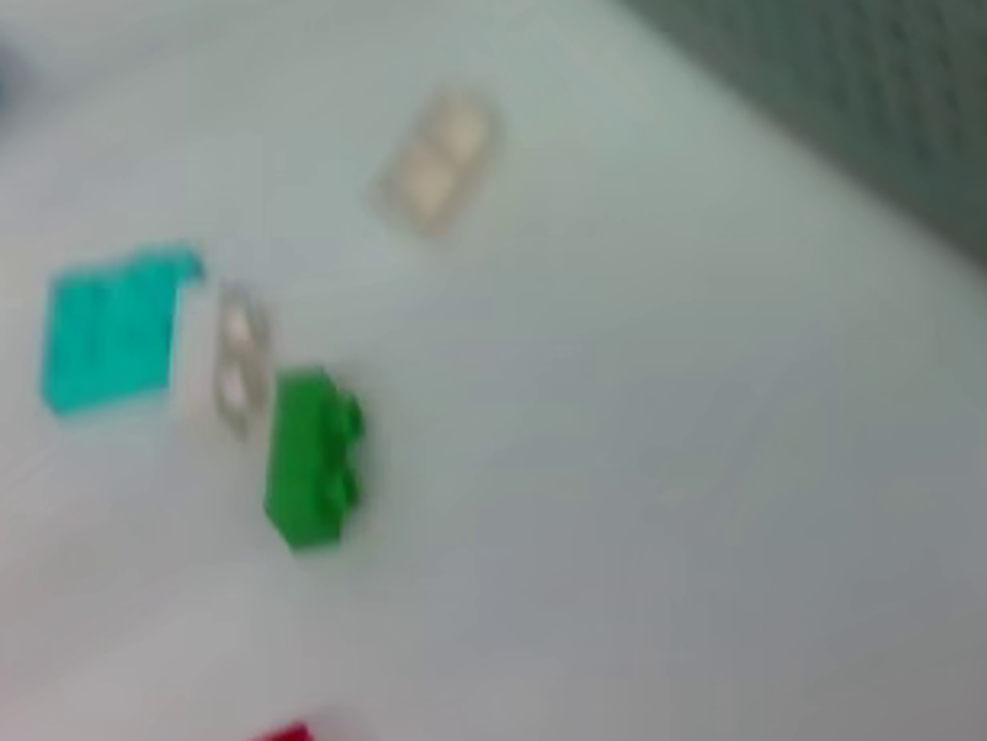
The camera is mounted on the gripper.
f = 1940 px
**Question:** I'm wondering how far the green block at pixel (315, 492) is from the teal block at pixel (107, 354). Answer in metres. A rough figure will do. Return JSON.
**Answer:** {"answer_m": 0.07}

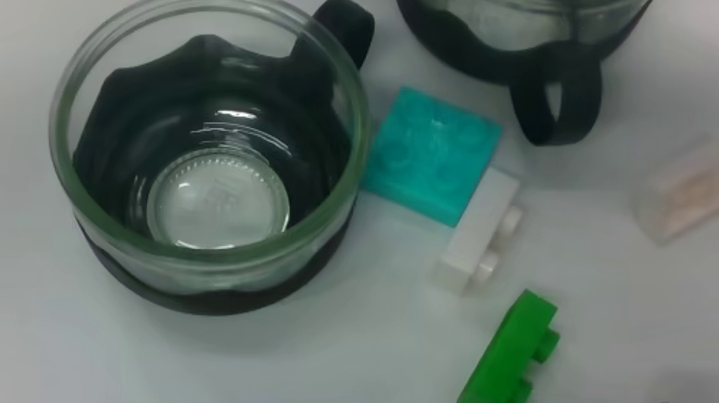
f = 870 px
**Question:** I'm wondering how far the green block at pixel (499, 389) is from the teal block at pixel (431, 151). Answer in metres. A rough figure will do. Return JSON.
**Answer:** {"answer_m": 0.07}

